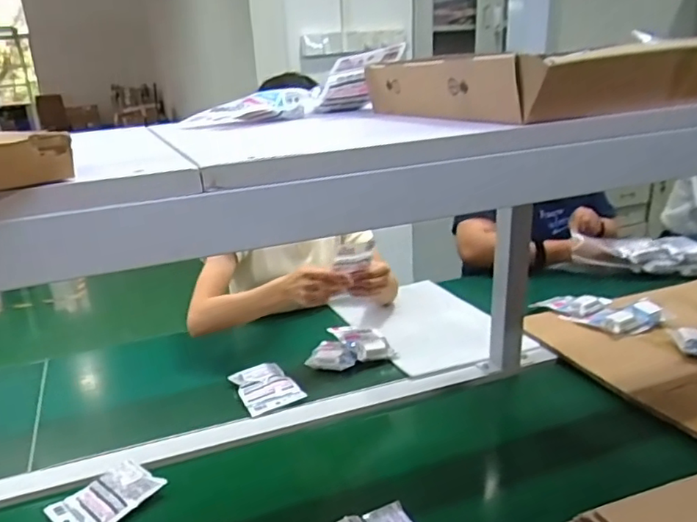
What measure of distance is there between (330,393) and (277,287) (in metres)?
0.207

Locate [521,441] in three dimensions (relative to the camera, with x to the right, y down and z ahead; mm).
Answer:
(300, 318, 1023)

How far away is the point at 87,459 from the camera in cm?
79.3

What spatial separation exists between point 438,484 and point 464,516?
75mm

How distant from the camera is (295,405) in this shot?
0.932 meters

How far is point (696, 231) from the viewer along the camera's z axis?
6.456ft

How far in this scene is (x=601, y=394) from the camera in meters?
0.949

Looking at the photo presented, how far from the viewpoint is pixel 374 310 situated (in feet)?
4.218

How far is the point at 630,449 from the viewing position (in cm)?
84.5

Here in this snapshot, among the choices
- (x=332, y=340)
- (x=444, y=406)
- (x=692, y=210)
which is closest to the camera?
(x=444, y=406)

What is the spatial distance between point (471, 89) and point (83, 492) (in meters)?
0.689

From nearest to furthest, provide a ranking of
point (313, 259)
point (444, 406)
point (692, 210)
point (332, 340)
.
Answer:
point (444, 406)
point (332, 340)
point (313, 259)
point (692, 210)

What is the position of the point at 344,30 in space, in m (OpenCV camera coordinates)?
(-0.025, -0.954, 2.540)

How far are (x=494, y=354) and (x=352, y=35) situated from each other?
74.31 inches

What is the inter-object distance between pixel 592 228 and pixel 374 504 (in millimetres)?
859

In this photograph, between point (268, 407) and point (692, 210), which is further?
point (692, 210)

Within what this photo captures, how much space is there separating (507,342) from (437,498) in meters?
0.305

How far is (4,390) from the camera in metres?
1.028

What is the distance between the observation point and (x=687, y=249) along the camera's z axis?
1.405 m

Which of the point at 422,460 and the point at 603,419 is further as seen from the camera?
the point at 422,460

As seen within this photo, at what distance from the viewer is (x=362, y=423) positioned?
3.460 ft

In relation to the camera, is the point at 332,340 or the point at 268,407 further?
the point at 332,340

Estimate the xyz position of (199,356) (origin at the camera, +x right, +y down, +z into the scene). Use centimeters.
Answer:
(-33.9, 21.7, 128.8)
